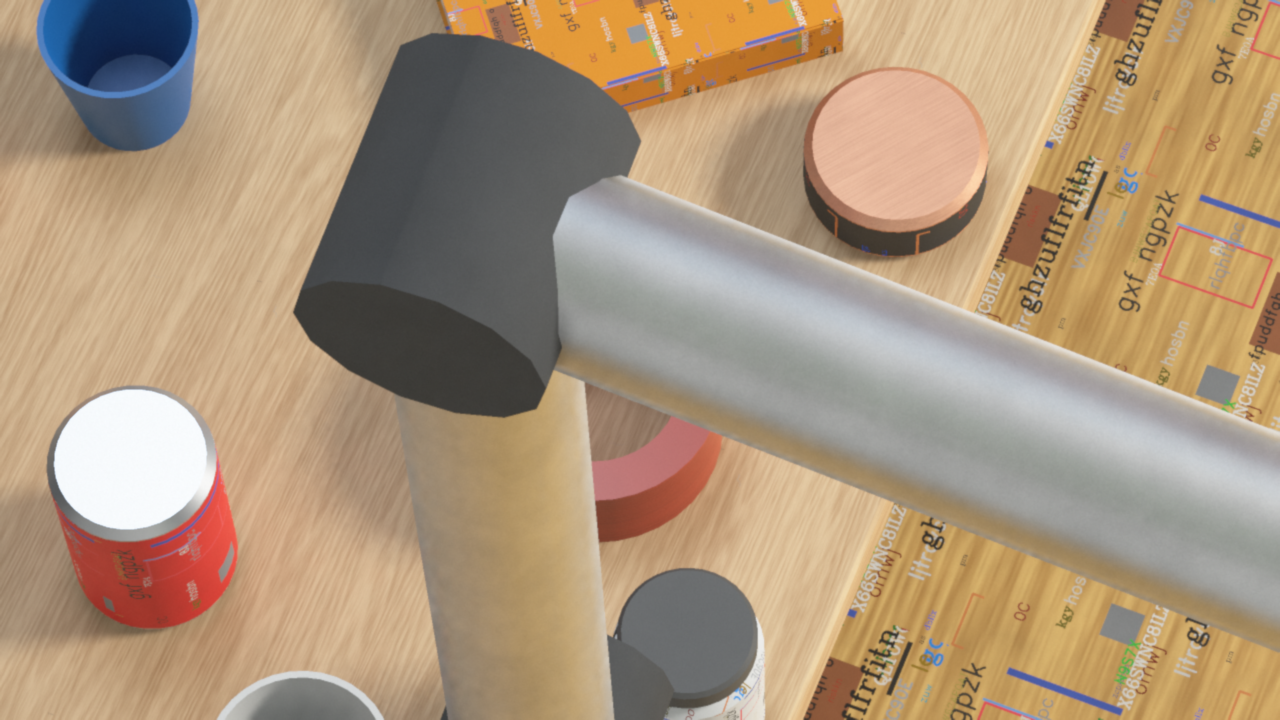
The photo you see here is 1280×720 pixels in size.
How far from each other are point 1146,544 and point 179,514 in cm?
69.5

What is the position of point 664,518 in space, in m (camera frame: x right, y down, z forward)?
(0.011, 0.071, 2.430)

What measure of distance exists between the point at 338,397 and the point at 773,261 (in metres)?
0.754

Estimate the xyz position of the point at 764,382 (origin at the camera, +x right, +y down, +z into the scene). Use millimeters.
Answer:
(40, 7, 1727)

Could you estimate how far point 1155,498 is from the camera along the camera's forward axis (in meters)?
1.727

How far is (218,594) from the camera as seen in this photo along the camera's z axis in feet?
7.927

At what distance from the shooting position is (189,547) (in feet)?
7.713

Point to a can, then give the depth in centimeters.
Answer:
(143, 506), 232.5 centimeters

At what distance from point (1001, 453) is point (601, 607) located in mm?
345

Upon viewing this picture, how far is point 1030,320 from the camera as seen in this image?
3.430 meters

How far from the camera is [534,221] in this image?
171.7cm

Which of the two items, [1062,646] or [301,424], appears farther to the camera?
[1062,646]

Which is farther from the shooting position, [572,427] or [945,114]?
[945,114]

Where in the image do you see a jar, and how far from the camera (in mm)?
(699, 643), 2301 mm

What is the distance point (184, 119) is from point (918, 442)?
2.829ft

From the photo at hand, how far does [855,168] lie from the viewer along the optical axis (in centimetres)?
246.9

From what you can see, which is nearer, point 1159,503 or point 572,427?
point 1159,503

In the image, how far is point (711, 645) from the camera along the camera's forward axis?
7.547 feet

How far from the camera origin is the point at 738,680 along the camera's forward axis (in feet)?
7.538
